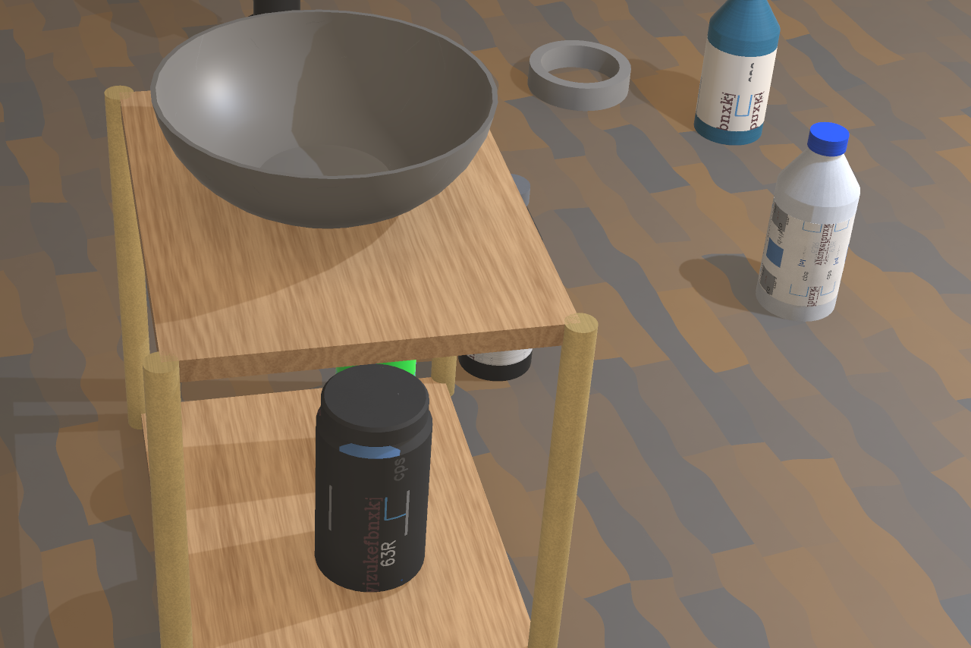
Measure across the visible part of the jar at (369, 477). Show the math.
Actual size ≈ 6.9 cm
Opposite edges: (316, 477), (429, 478)
Size in the image = √((429 - 316)² + (478 - 477)²) = 113 px
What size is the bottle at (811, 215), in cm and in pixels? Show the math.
Actual size ≈ 16.4 cm
Opposite edges: (789, 319), (832, 123)
Size in the image = √((832 - 789)² + (319 - 123)²) = 201 px
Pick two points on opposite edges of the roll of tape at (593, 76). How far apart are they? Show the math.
Actual size ≈ 9.6 cm
Opposite edges: (529, 69), (629, 81)
Size in the image = √((629 - 529)² + (81 - 69)²) = 101 px
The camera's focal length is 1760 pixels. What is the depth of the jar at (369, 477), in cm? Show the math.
Distance = focal length × actual size / size in the image = 1760 × 6.9 / 113 = 107.5 cm
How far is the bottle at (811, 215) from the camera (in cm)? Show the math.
Distance = focal length × actual size / size in the image = 1760 × 16.4 / 201 = 143.6 cm
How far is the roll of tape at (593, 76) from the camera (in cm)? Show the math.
Distance = focal length × actual size / size in the image = 1760 × 9.6 / 101 = 167.3 cm
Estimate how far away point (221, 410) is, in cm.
125.2
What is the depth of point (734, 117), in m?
1.61
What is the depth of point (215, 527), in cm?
115.5
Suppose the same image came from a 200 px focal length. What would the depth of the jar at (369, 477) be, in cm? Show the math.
Distance = focal length × actual size / size in the image = 200 × 6.9 / 113 = 12.2 cm
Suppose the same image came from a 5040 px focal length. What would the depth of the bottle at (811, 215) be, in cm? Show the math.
Distance = focal length × actual size / size in the image = 5040 × 16.4 / 201 = 411.2 cm
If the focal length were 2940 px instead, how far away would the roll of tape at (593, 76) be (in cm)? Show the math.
Distance = focal length × actual size / size in the image = 2940 × 9.6 / 101 = 279.4 cm
